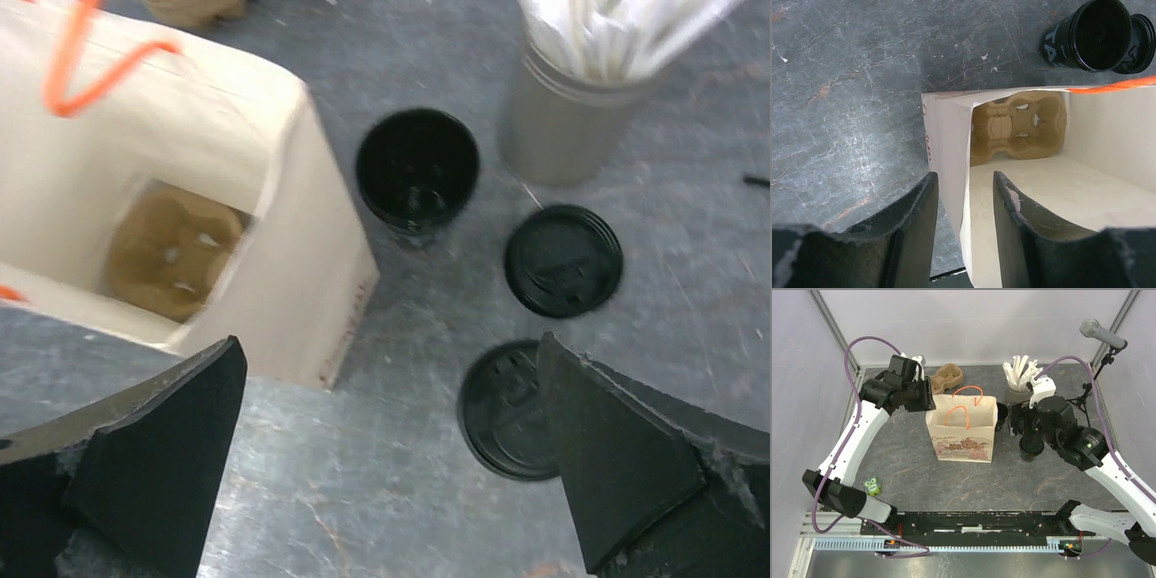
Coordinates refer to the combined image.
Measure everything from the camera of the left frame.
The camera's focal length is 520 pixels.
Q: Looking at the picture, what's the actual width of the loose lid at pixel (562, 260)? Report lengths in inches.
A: 3.8 in
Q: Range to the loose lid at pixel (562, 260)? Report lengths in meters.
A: 0.424 m
